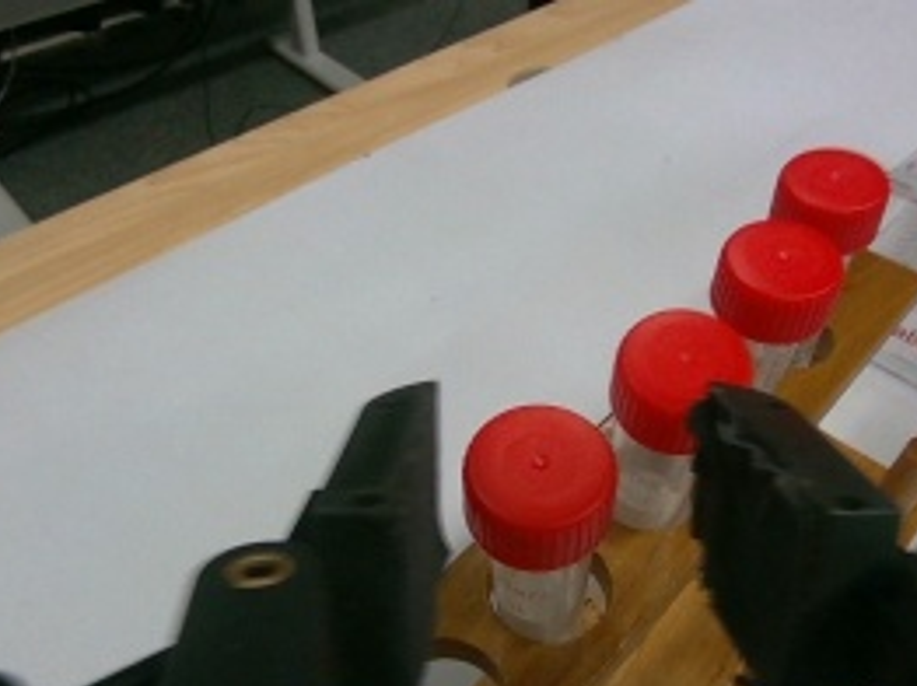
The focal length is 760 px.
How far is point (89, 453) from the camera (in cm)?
26.8
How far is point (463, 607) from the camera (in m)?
0.137
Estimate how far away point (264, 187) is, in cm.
41.0
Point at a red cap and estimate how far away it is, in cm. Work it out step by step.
Location: (540, 456)
Edges: (539, 407), (539, 568)
Size in pixels = 568 − 407 = 161 px
Actual size ≈ 2.1 cm
Distance = focal length × actual size ÷ size in pixels = 760 × 2.1 ÷ 161 = 9.9 cm
